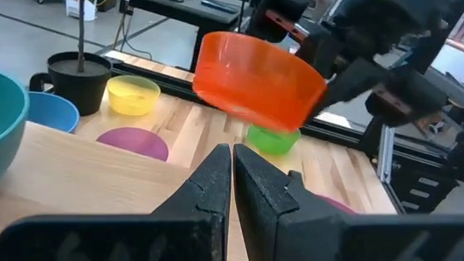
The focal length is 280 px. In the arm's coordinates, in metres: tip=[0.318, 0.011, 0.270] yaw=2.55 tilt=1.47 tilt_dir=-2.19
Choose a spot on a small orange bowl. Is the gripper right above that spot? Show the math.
Small orange bowl: at (256, 85)
Where the gripper would land: below the image
Error right in the image ≈ 0.028 m
Error up in the image ≈ 0.105 m
Image right, in the arm's axes = (cos(yaw), sin(yaw)) = (cos(2.55), sin(2.55)) = (-0.830, 0.558)
Image up, in the arm's axes = (-sin(yaw), cos(yaw)) = (-0.558, -0.830)
Move = error right × image right + error up × image up = 0.028 × (-0.830, 0.558) + 0.105 × (-0.558, -0.830) = (-0.082, -0.072) m
Target = tip + move = (0.318, 0.011) + (-0.082, -0.072) = (0.236, -0.061) m
Length of the move = √((-0.082)² + (-0.072)²) = 0.109 m
Lined up (within 0.02 m)? 0.109 ≥ 0.02, so no
